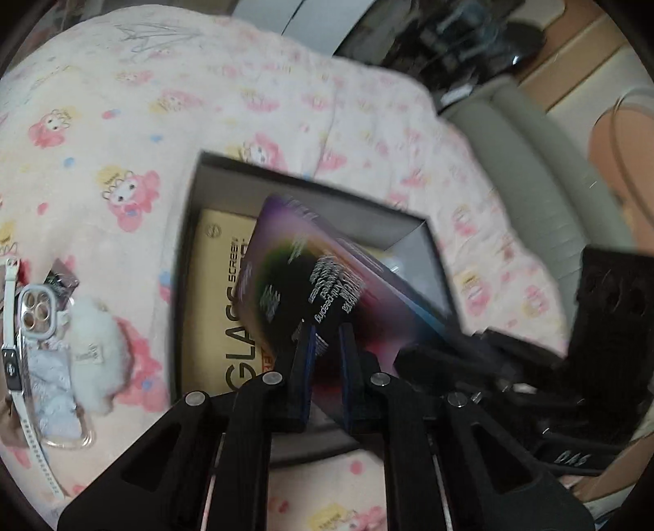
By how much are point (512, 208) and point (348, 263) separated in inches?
35.98

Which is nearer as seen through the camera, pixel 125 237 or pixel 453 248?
pixel 125 237

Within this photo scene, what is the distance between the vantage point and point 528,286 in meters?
0.423

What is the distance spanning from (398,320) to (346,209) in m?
0.176

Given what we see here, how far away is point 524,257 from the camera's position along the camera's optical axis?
0.468 m

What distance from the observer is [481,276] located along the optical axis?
1.453 ft

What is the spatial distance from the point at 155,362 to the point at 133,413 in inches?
2.16

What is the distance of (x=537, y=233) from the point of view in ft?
2.044

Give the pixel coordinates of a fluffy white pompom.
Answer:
(95,350)

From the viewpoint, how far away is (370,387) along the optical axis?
0.070 meters

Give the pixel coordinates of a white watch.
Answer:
(12, 360)

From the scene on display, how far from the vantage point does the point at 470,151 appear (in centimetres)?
80.1

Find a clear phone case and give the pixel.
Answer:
[39, 313]

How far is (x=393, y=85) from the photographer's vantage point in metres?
0.734

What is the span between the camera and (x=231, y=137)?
0.311 metres

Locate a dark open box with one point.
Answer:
[213,170]

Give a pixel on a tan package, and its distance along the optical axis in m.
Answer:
(220,261), 0.219 m

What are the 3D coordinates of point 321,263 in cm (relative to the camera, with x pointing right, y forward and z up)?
(-0.2, 12.3, 0.3)

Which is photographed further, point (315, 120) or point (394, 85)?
point (394, 85)

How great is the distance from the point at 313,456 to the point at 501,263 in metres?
0.537

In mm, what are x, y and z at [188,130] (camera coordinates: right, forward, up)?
(-194, 277, 195)

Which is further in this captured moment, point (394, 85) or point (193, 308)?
point (394, 85)
